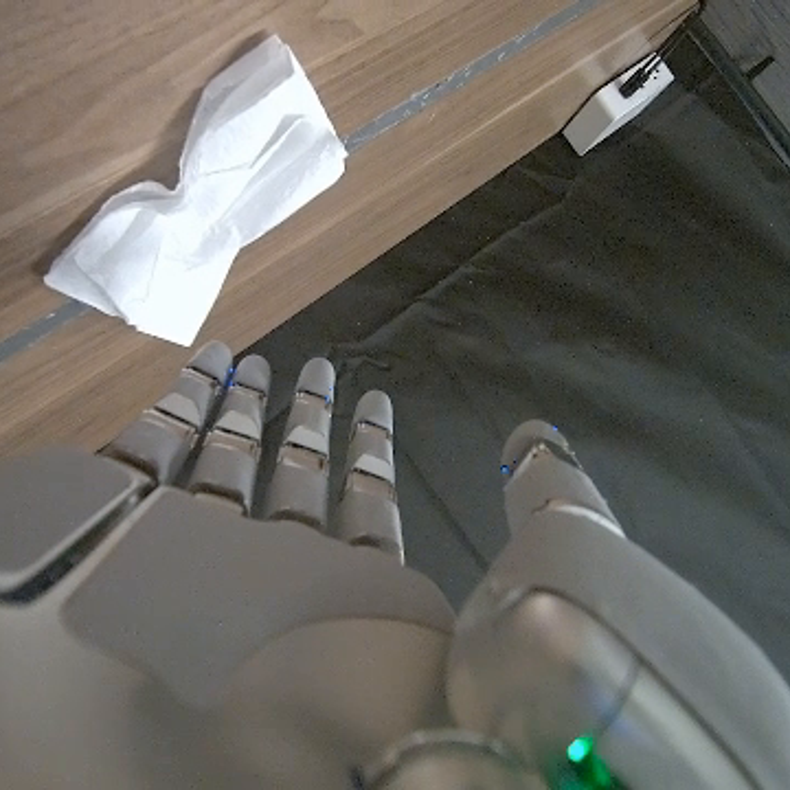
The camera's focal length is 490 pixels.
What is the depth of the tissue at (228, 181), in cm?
22.8
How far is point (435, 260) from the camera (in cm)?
61.2
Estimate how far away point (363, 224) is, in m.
0.46
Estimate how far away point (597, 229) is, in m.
0.67
